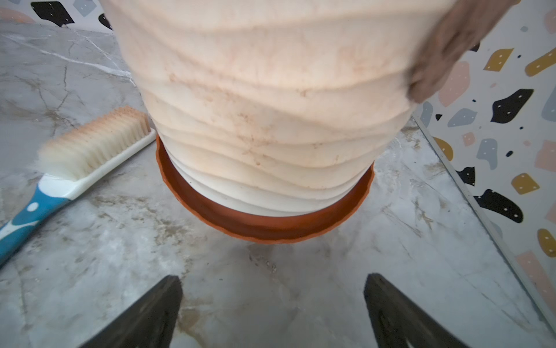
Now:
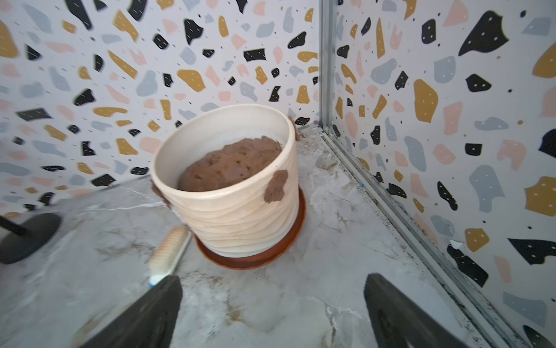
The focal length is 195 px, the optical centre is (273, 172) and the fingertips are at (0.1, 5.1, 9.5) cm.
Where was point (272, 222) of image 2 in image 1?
[348, 161]
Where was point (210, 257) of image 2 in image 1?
[172, 186]
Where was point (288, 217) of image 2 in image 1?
[361, 173]
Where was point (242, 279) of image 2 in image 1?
[223, 251]
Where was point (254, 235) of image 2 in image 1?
[290, 173]
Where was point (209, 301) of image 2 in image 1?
[145, 266]
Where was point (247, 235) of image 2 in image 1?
[278, 165]
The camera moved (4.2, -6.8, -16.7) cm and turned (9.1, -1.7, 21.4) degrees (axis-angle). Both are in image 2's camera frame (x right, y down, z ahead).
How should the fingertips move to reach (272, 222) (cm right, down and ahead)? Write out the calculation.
Match in image 1: (348, 161)
Lens distortion: small
Without the rotation = (348, 161) rotated by (-9.1, 1.7, -21.4) degrees = (350, 163)
Disparity in x = 350 - 272 = 78 px
Pixels from centre = 350 - 273 = 77 px
Depth = (focal length × move right - pixels from centre × move ahead) / disparity = (195 × 4.2 - 77 × (-16.7)) / 78 = (819 - (-1285.9)) / 78 = 2104.9 / 78 = 27.0 cm
Right of the camera ≈ -0.1 cm
Down from the camera ≈ 6.4 cm
From the fingertips = (right, down, depth) - fingertips = (-0.1, 6.4, 27.0) - (0.1, 5.1, 9.5) = (-0.2, 1.3, 17.5) cm
Would closing now pinch that exact spot? no
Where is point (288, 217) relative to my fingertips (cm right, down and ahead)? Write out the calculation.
Match in image 1: (361, 173)
Lens distortion: small
Without the rotation = (361, 173) rotated by (-9.1, 1.7, -21.4) degrees = (368, 170)
Disparity in x = 368 - 288 = 80 px
Pixels from centre = 368 - 273 = 95 px
Depth = (focal length × move right - pixels from centre × move ahead) / disparity = (195 × 4.2 - 95 × (-16.7)) / 80 = (819 - (-1586.5)) / 80 = 2405.5 / 80 = 30.1 cm
Right of the camera ≈ 2.3 cm
Down from the camera ≈ 6.4 cm
From the fingertips = (right, down, depth) - fingertips = (2.3, 6.4, 30.1) - (0.1, 5.1, 9.5) = (2.2, 1.3, 20.6) cm
Would closing now pinch that exact spot? no
